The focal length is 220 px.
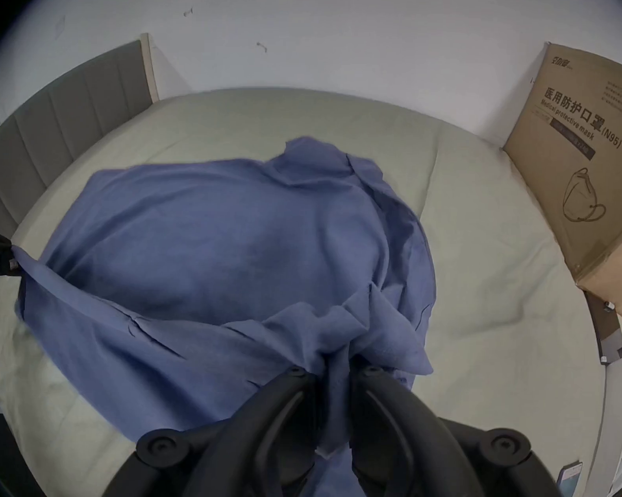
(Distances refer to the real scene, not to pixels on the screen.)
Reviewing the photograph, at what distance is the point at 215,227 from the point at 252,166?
112 millimetres

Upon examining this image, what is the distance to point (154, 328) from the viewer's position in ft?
0.50

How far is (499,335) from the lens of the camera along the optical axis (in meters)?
0.17

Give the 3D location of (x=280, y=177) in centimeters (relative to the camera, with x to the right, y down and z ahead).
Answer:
(-4.0, -9.2, 27.8)

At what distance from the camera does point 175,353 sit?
0.467 ft

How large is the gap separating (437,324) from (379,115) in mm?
544

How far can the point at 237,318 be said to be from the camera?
0.17m

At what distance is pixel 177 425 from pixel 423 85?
36.03 inches

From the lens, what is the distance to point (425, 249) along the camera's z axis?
208 mm

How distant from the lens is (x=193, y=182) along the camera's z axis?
0.954 feet

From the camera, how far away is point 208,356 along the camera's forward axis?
13.9cm

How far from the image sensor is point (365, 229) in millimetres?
215

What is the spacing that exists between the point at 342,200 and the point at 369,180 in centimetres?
5.5

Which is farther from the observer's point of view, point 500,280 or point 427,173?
point 427,173

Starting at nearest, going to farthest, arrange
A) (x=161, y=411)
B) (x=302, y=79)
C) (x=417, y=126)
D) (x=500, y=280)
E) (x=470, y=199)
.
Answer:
(x=161, y=411) < (x=500, y=280) < (x=470, y=199) < (x=417, y=126) < (x=302, y=79)

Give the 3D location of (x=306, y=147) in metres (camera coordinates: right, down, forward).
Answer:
(-0.008, -0.135, 0.282)

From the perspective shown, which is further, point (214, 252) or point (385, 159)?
point (385, 159)

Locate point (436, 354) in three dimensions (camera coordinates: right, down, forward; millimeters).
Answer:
(110, 93, 162)

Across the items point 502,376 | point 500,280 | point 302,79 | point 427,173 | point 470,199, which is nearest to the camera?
point 502,376

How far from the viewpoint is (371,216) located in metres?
0.22

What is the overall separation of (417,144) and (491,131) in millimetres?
477

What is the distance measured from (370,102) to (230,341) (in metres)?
0.73

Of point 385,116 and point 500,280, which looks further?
point 385,116
